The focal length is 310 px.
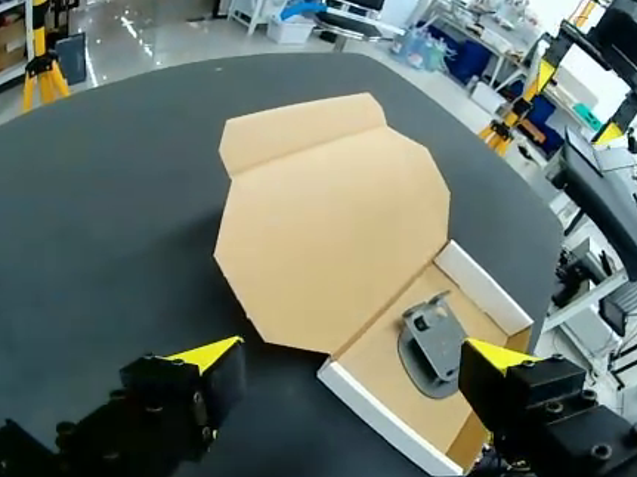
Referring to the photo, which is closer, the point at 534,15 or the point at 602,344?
the point at 602,344

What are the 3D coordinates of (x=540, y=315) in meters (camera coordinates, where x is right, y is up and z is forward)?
(0.304, -0.111, 0.345)

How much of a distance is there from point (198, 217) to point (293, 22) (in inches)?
113.68

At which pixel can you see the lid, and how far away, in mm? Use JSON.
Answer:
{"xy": [330, 217], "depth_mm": 234}

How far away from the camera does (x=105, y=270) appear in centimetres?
22.7

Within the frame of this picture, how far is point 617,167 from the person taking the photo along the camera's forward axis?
996mm

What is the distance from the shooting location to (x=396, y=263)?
0.858 feet

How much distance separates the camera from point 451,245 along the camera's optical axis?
0.32m

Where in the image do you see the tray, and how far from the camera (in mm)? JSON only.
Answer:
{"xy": [380, 414], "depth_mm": 193}

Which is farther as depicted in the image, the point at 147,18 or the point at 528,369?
the point at 147,18

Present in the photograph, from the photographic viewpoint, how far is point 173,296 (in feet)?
0.78

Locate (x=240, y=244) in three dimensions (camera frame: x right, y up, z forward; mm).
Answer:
(-48, -4, 188)

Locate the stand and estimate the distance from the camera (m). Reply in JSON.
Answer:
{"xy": [436, 341], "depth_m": 0.255}

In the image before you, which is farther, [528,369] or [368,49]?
[368,49]

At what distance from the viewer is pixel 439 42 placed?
314.8 centimetres

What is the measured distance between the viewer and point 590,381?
1214mm

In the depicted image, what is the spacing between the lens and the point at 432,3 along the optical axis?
11.073ft

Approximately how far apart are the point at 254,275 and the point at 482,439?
22.9 cm

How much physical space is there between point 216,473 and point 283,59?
653 millimetres

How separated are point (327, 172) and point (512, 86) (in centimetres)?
446.3
